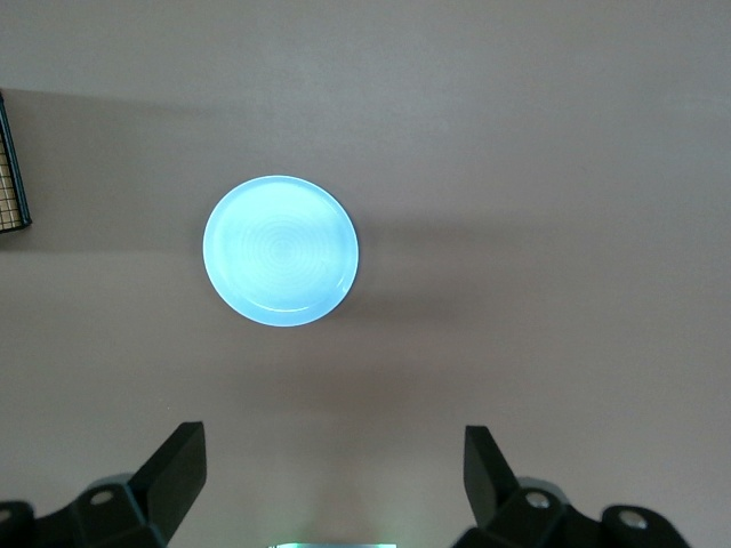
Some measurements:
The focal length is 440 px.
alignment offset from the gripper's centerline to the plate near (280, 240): 9.2 cm left, then 5.9 cm up.
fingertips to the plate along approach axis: 38.4 cm.
